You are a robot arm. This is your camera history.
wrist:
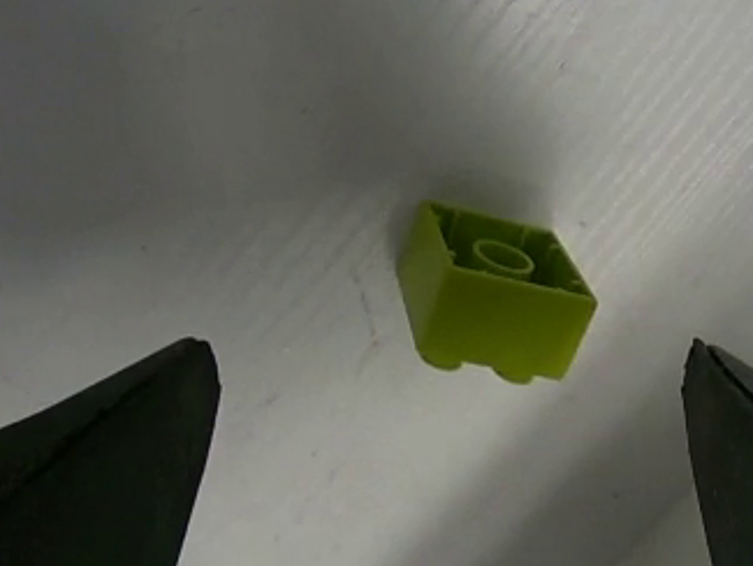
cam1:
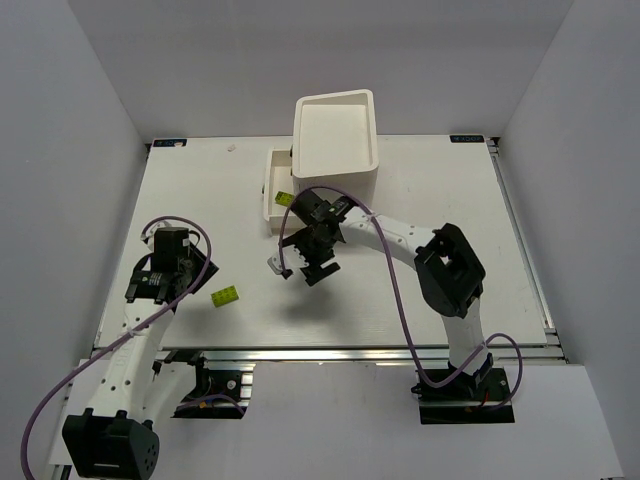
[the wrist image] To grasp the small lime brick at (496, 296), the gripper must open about 1.6 inches.
